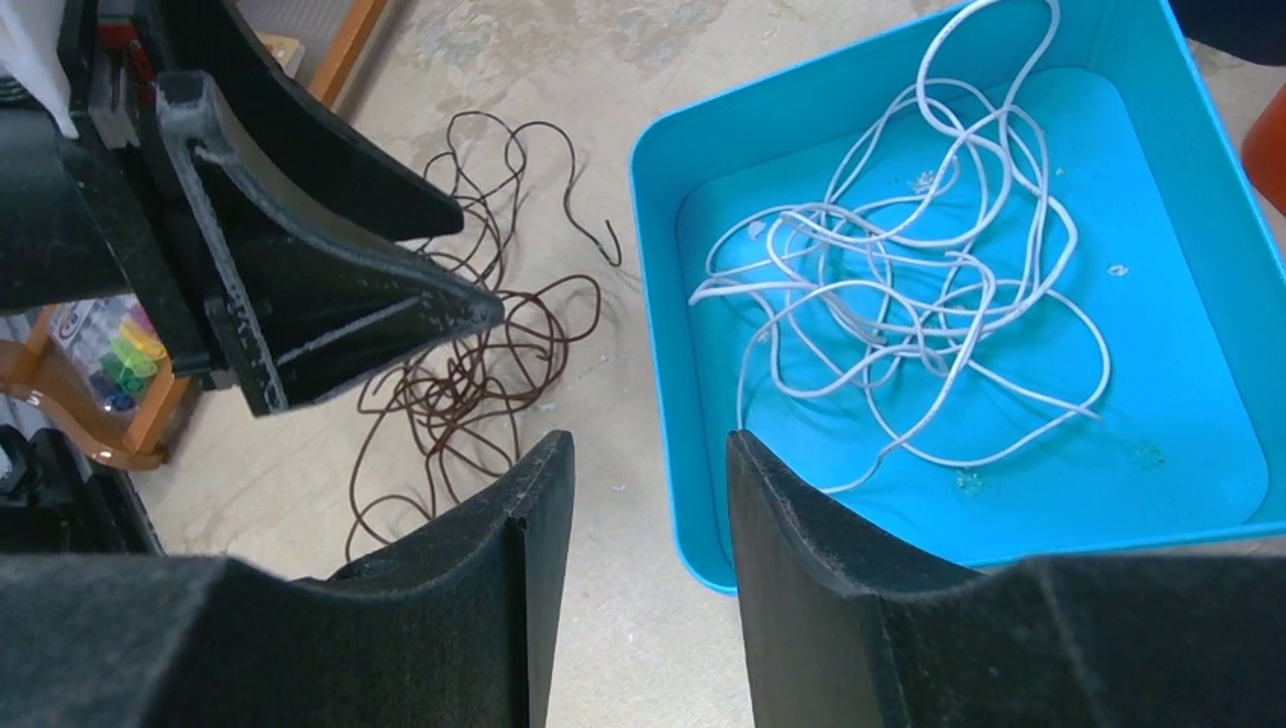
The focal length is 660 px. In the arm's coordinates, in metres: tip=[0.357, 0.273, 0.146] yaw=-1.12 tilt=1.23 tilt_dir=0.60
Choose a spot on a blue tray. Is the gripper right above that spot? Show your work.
Blue tray: pixel (1163, 476)
Where the gripper would land: (781, 501)
Offset right in the picture ~ 0.130 m
Offset up in the picture ~ 0.002 m
Picture right, in the arm's axes = (cos(yaw), sin(yaw)) = (cos(-1.12), sin(-1.12)) = (0.436, -0.900)
Picture up, in the arm's axes = (-sin(yaw), cos(yaw)) = (0.900, 0.436)
Move = offset right * picture right + offset up * picture up = 0.130 * (0.436, -0.900) + 0.002 * (0.900, 0.436) = (0.058, -0.116) m
Target = tip + move = (0.357, 0.273) + (0.058, -0.116) = (0.415, 0.157) m
Distance to move = sqrt(0.058**2 + (-0.116)**2) = 0.130 m
Lined up (within 0.02 m)? 0.130 >= 0.02, so no
